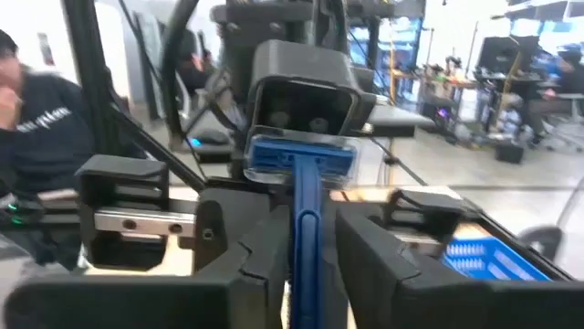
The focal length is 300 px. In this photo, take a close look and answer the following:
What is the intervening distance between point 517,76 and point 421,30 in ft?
4.797

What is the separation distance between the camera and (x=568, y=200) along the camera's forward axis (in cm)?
267.2

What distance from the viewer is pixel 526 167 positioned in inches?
134.02

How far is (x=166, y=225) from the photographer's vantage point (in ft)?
0.459

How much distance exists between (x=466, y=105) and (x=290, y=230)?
16.107 ft

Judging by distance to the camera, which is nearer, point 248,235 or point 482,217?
point 248,235

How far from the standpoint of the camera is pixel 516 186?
2908 millimetres

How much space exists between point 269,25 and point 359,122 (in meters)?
0.075

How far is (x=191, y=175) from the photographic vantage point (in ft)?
1.799

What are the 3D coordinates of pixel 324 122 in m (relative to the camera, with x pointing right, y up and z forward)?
(0.016, 0.020, 0.136)

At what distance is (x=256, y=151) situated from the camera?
0.406 ft

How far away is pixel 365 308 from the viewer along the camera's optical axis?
76 millimetres

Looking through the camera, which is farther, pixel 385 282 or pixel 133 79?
pixel 133 79

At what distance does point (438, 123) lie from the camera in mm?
4452

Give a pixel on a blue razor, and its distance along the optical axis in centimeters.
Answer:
[305, 206], 10.1 centimeters

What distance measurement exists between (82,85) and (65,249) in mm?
292

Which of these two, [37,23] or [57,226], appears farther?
[37,23]

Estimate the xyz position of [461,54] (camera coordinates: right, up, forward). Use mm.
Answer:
(2526, 1644, 4308)

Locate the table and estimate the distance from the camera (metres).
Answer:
[179, 259], 0.485 metres
